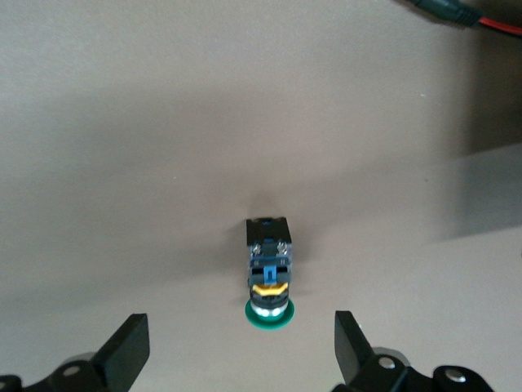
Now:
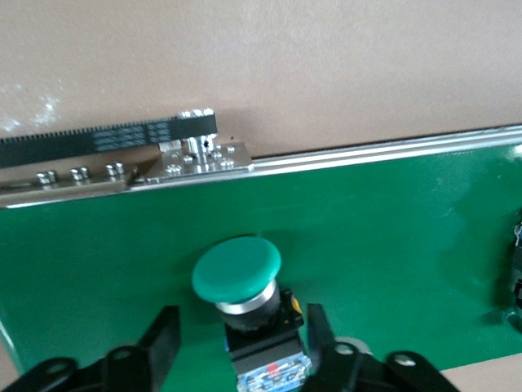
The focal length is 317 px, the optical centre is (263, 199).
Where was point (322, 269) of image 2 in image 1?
out of view
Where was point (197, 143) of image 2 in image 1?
out of view
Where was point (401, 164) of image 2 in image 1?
out of view
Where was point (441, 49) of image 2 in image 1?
out of view
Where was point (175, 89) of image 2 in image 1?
out of view
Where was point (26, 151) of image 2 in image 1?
out of view
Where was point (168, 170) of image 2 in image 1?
out of view
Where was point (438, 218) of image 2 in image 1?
out of view
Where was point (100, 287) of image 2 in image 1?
out of view
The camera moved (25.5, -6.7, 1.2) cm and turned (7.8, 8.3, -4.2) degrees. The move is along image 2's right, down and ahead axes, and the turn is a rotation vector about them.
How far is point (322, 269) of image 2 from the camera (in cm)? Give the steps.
Same point in image 1: out of view, so can't triangulate
Depth ≈ 16.4 cm
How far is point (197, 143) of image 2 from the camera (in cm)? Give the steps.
Same point in image 1: out of view, so can't triangulate
Depth ≈ 16.3 cm
